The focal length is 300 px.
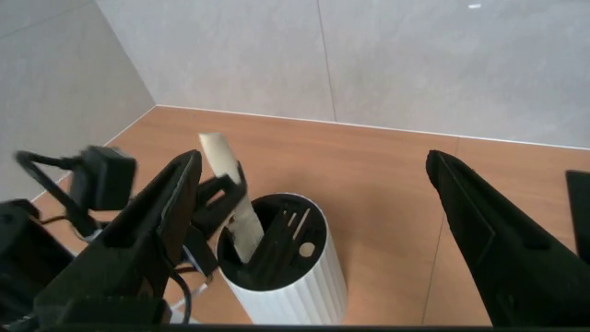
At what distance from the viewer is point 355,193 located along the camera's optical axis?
0.663 metres

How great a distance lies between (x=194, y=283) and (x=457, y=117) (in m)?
0.670

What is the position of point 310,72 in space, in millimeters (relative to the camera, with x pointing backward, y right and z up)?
(-794, 45, 241)

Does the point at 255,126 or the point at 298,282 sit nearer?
the point at 298,282

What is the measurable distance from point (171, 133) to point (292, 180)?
1.812ft

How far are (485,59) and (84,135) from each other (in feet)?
3.854

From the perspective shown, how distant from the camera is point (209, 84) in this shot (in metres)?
1.013

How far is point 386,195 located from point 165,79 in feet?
2.945

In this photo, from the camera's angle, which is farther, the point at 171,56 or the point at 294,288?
the point at 171,56

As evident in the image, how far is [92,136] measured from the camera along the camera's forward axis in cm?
104.3

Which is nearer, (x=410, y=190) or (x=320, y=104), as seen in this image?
(x=410, y=190)

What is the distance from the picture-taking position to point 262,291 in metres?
0.329

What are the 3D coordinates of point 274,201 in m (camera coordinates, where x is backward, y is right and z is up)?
(-0.419, -0.026, -0.052)

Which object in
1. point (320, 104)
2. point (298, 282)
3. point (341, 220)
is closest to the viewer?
point (298, 282)

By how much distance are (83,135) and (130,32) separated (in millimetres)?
382

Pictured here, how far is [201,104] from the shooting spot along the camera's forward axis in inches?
43.88

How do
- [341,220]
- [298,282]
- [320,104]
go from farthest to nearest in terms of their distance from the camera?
[320,104]
[341,220]
[298,282]

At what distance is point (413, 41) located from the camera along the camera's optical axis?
2.035 ft

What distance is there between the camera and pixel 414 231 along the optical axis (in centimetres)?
56.2

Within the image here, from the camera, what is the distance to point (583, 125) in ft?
1.938

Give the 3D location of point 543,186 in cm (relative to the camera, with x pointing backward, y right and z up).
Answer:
(-57.1, 47.9, -4.4)

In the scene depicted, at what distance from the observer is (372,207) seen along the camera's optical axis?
0.625m

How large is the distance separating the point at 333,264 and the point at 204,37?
2.505 feet
